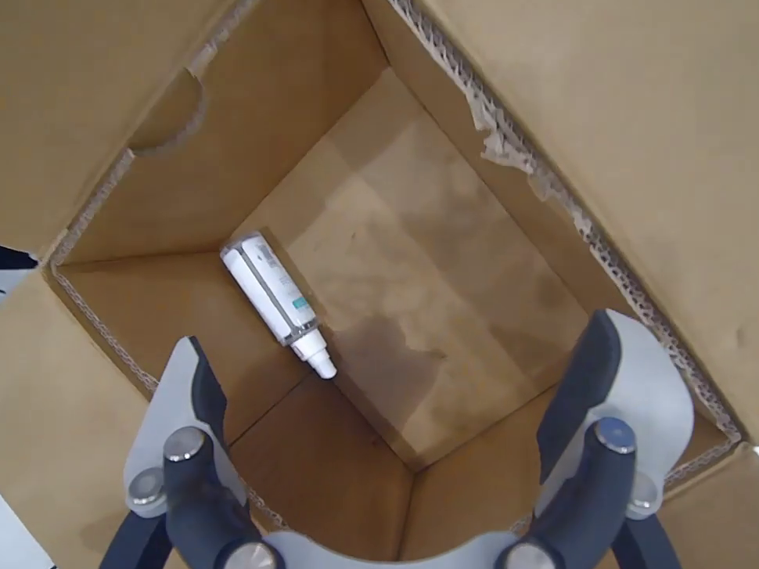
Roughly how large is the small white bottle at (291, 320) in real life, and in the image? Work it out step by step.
Real span ≈ 13.9 cm
Opposite edges: (237, 241), (331, 377)
Span in pixels = √((331 - 237)² + (377 - 241)²) = 165 px
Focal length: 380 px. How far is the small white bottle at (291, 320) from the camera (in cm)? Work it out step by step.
Depth = focal length · real span / span in pixels = 380 · 13.9 / 165 = 32.0 cm
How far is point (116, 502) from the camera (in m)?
0.21
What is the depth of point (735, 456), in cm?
16.5
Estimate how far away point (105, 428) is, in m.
0.21
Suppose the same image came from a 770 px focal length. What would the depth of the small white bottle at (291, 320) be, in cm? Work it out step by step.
Depth = focal length · real span / span in pixels = 770 · 13.9 / 165 = 64.9 cm
